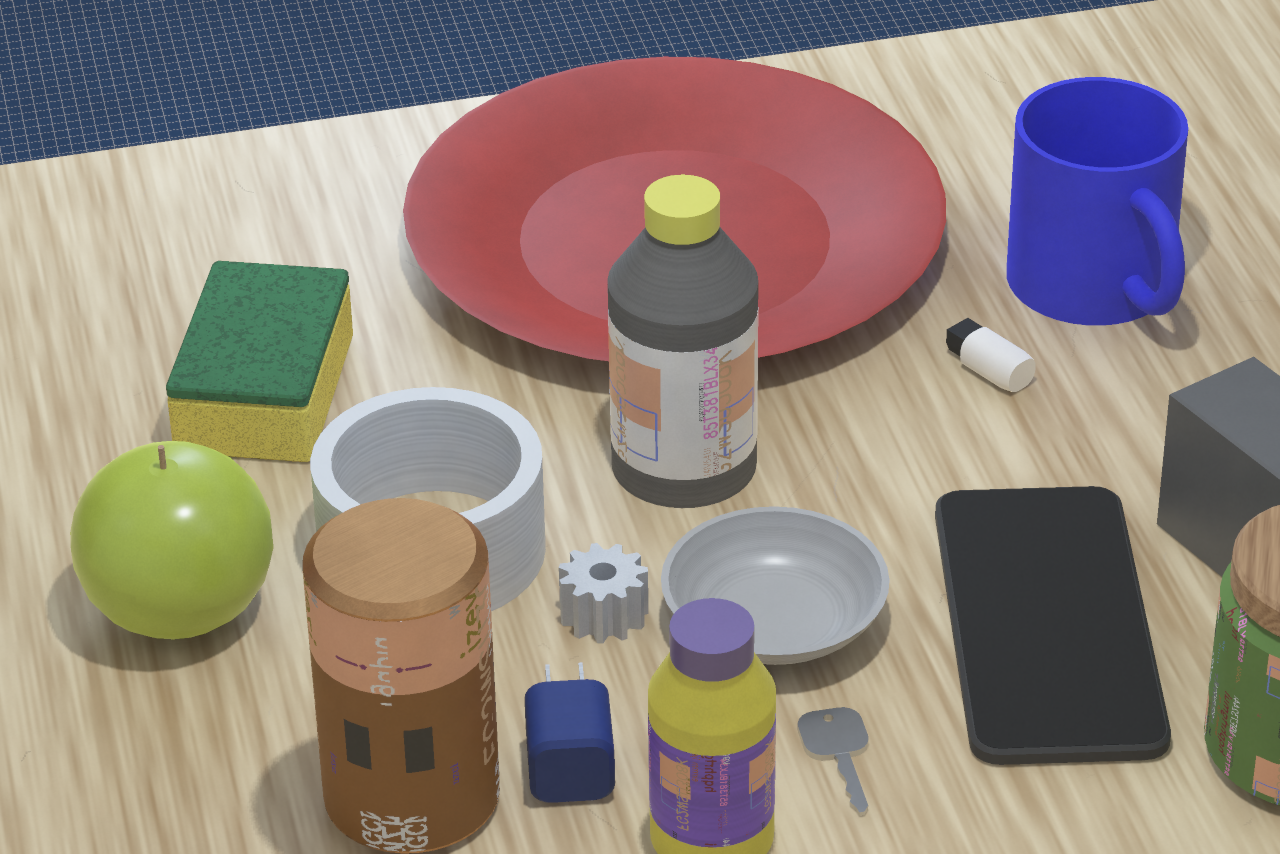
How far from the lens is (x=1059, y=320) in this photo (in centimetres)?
159.6

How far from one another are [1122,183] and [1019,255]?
0.069 meters

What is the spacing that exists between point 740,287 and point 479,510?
0.138 m

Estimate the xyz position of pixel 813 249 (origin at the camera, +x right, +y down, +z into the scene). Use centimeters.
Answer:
(7.8, -8.0, 163.4)

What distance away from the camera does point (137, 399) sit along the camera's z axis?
1.560 metres

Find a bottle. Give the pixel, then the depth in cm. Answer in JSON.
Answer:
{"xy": [683, 353], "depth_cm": 144.8}

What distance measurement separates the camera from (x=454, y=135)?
1.679 meters

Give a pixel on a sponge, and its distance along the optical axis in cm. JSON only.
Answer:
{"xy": [261, 360], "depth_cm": 152.1}

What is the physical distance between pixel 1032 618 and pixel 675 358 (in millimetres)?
175

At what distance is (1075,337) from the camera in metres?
1.586

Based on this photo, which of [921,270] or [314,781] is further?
[921,270]

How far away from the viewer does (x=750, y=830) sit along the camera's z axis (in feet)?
4.336

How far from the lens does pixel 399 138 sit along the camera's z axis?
1.717 meters

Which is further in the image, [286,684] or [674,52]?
[674,52]

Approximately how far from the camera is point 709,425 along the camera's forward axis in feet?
4.832

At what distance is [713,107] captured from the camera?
1.711 meters

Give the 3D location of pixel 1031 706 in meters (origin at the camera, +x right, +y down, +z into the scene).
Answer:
(0.149, 0.107, 1.388)

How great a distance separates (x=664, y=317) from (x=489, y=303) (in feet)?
0.528
